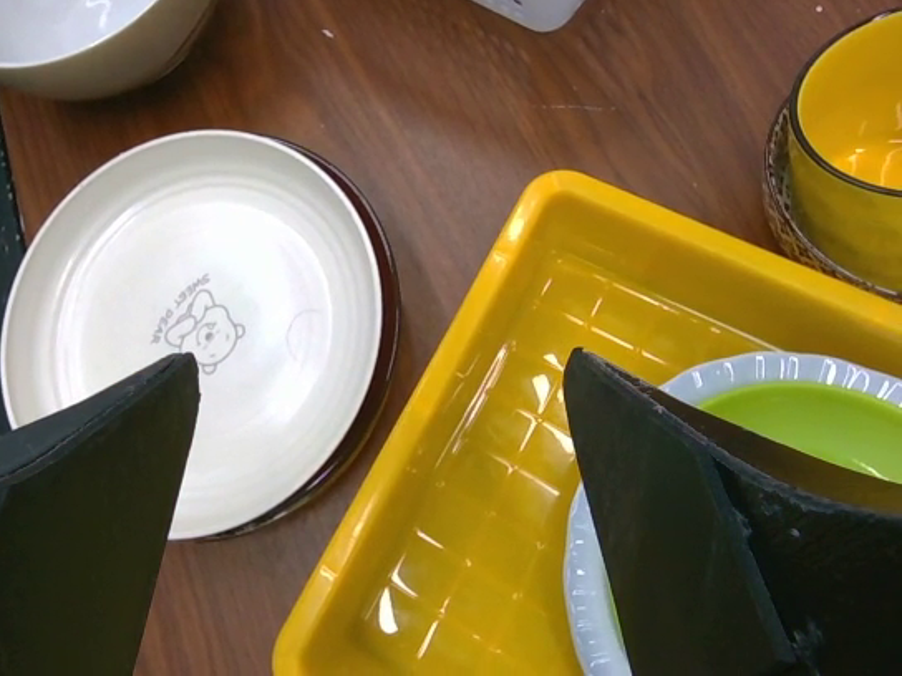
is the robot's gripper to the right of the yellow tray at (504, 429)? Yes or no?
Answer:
No.
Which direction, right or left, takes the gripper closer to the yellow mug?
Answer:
right
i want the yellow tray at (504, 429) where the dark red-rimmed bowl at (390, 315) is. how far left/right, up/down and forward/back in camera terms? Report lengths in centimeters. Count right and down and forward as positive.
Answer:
[-5.6, -5.6, -2.2]
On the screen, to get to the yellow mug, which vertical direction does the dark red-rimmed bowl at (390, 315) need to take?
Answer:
up
